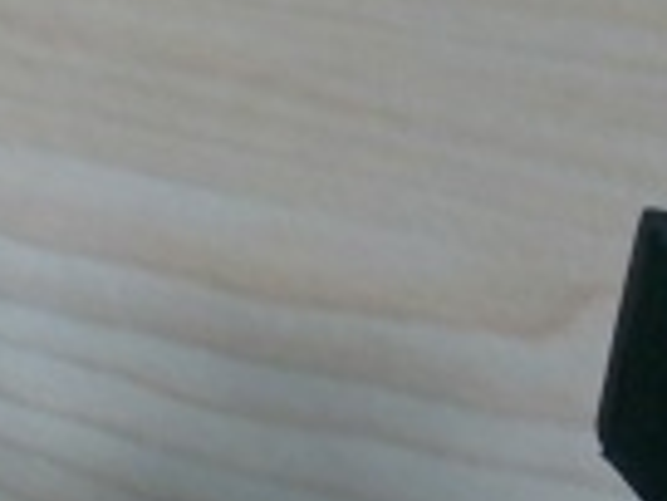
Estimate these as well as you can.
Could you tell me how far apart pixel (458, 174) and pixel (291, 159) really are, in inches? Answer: 1.2
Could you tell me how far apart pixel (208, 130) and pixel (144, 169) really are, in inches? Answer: 0.6
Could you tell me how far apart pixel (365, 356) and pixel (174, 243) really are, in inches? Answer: 1.5
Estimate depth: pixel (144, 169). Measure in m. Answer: 0.191
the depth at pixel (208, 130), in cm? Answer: 19.8
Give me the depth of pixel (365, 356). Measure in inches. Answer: 7.1
